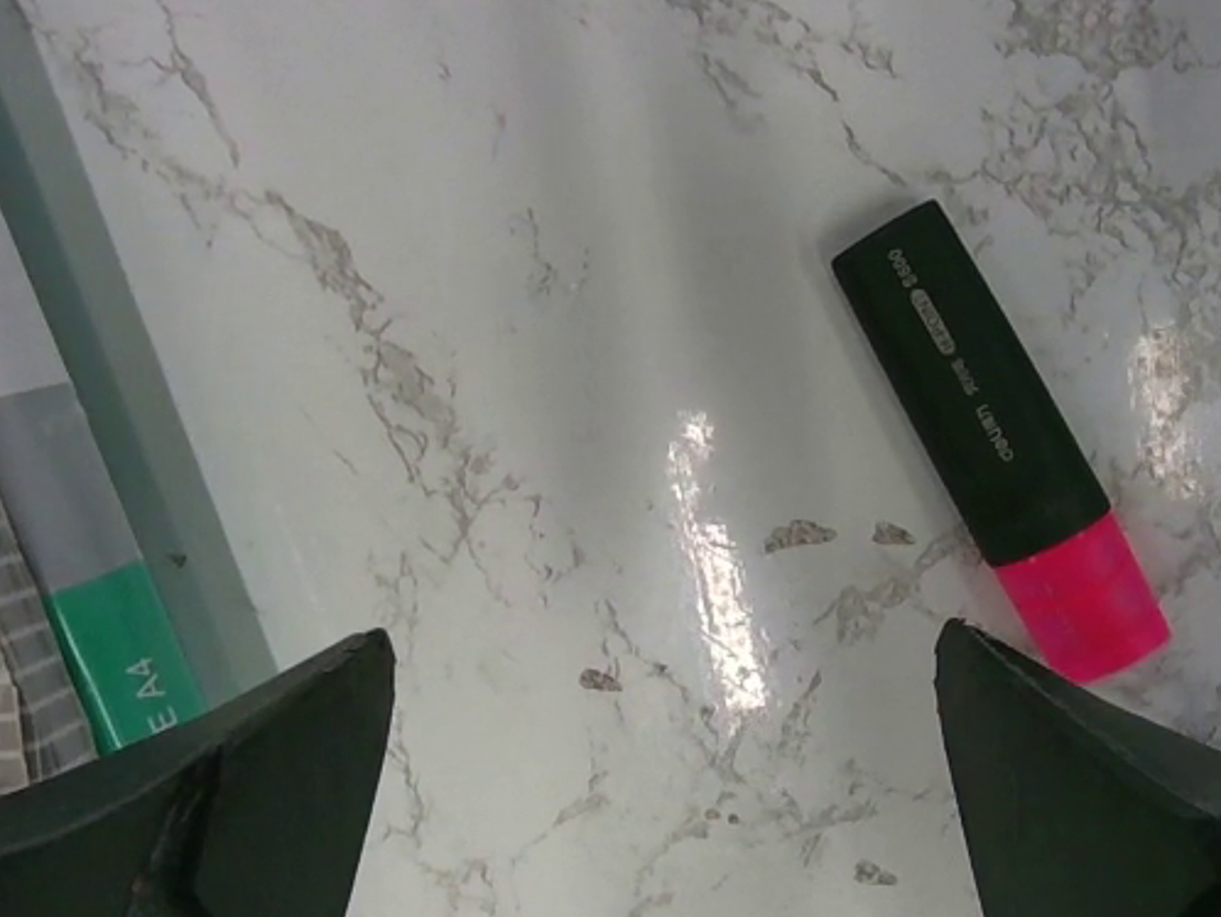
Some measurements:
* **width across the pink cap:** 0.025 meters
